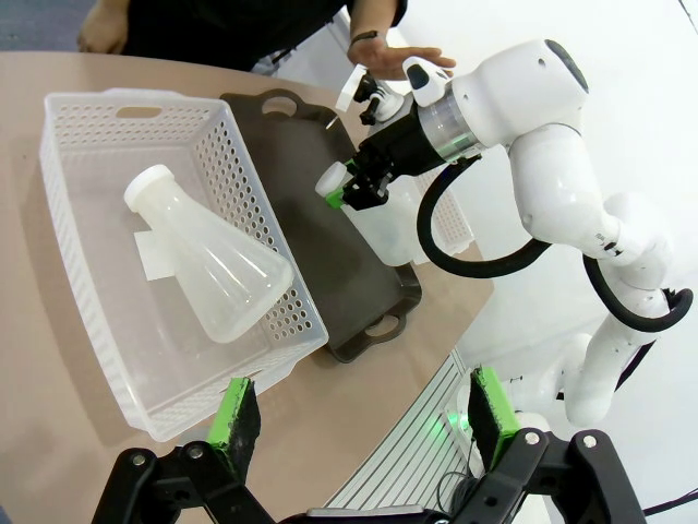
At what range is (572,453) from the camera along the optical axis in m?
0.093

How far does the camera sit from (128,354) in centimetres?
30.5

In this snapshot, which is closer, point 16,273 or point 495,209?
point 16,273

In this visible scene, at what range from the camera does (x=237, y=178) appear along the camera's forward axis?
0.405 m

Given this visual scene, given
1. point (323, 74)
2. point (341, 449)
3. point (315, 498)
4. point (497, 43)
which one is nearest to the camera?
point (315, 498)

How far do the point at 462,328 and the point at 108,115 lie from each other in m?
0.798

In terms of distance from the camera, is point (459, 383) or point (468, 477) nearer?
point (468, 477)

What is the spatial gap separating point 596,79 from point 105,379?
178.7 cm

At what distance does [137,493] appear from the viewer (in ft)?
0.251

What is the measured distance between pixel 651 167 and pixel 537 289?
721 millimetres

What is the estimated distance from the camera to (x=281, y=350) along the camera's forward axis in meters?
0.417

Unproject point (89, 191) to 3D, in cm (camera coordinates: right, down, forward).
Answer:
(-25.7, -8.6, 31.3)

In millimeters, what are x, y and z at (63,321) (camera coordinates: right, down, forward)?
(-242, 33, 262)

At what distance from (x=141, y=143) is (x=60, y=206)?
0.158 meters

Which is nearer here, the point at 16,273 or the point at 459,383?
the point at 16,273

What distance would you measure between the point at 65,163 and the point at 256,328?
0.892 ft

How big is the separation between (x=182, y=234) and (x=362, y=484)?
523 mm

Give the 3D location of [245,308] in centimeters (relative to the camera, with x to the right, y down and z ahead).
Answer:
(-9.7, 2.4, 33.4)

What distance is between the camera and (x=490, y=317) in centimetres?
170.4

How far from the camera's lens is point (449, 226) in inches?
35.61

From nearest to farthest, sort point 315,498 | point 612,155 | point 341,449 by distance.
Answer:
point 315,498 < point 341,449 < point 612,155

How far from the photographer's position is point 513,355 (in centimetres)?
166.0

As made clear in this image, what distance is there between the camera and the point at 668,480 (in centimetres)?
123.8
